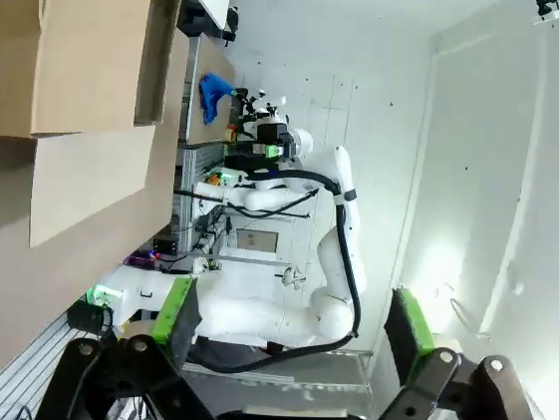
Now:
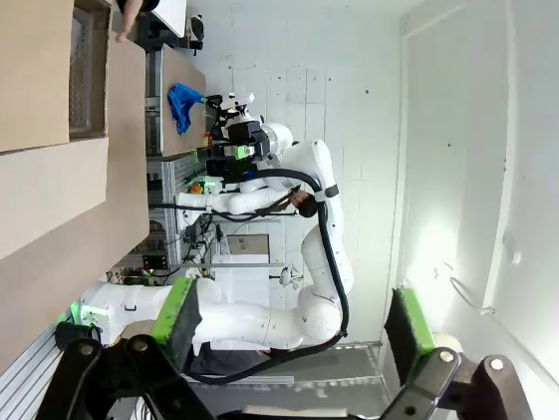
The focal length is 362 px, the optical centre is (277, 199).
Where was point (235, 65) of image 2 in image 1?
[265, 61]
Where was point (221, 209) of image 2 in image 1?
[237, 202]
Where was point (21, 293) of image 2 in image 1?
[49, 272]
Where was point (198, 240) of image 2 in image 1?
[209, 230]
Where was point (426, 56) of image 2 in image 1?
[455, 78]
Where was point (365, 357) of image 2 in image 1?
[354, 365]
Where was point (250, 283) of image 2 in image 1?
[256, 280]
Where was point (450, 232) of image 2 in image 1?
[456, 255]
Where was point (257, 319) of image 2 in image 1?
[270, 316]
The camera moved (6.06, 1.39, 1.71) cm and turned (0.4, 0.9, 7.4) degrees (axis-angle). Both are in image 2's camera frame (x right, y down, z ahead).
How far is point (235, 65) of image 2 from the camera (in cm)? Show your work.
In image 1: (265, 61)
Lens distortion: too large to triangulate
Depth ≈ 311.7 cm
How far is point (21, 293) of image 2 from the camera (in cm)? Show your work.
In image 1: (49, 272)
Lens distortion: too large to triangulate
Depth ≈ 47.2 cm
